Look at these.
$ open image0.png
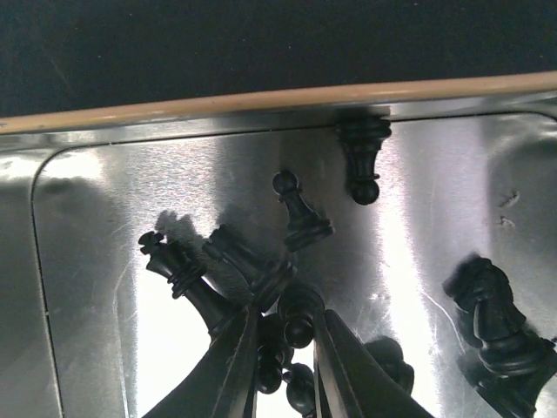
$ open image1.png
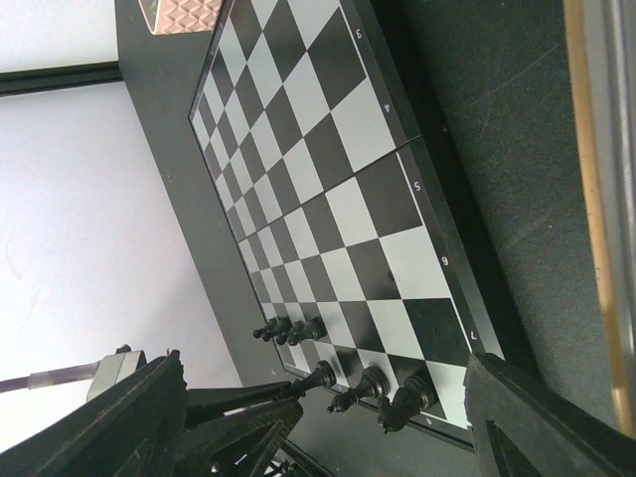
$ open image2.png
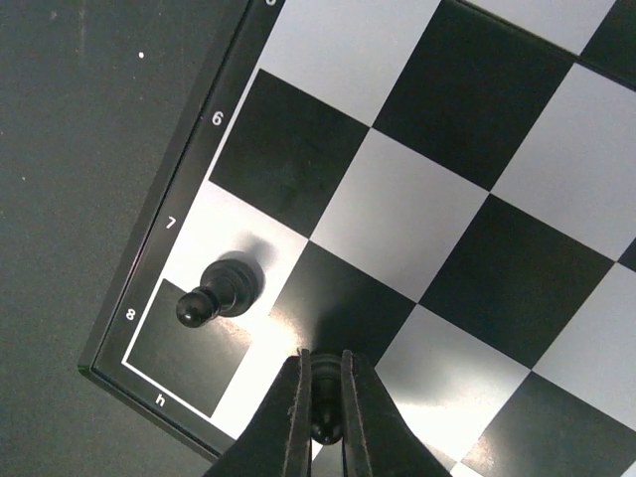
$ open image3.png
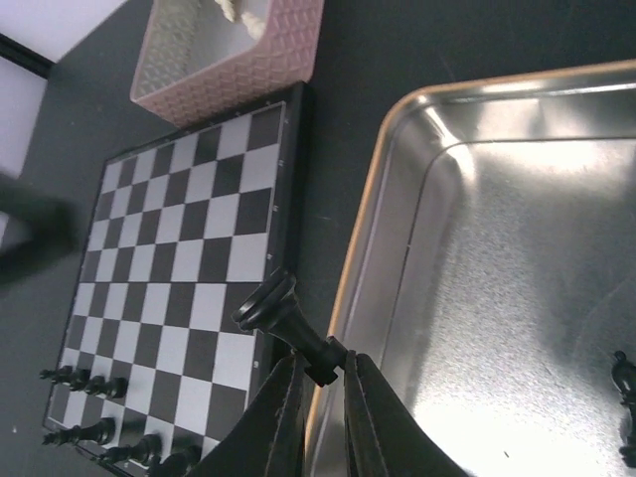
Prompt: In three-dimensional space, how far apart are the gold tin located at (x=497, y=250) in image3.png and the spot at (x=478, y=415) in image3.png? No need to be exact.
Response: Estimated: 7 cm.

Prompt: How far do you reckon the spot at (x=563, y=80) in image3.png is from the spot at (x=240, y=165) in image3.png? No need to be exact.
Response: Best guess: 20 cm.

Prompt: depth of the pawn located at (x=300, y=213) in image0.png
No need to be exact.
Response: Approximately 10 cm.

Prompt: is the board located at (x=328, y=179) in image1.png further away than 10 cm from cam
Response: yes

